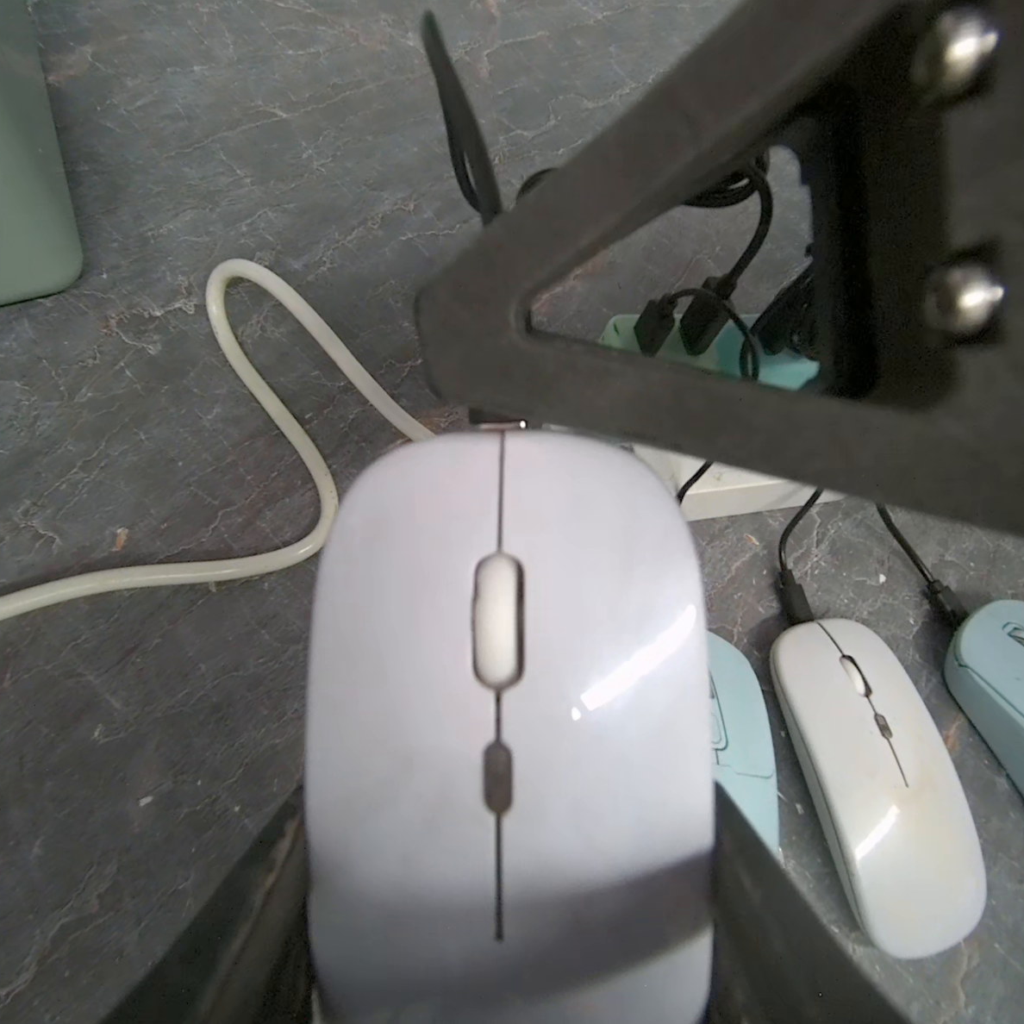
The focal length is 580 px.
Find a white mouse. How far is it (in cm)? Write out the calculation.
Pixel: (879, 772)
Edge pixels: (816, 806), (949, 758)
Span in the image = √((949 - 816)² + (806 - 758)²) = 141 px
Physical span ≈ 5.5 cm
Distance = focal length × physical span / span in the image = 580 × 5.5 / 141 = 22.6 cm
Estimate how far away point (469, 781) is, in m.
0.073
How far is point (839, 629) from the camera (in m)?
0.238
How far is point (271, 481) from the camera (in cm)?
23.9
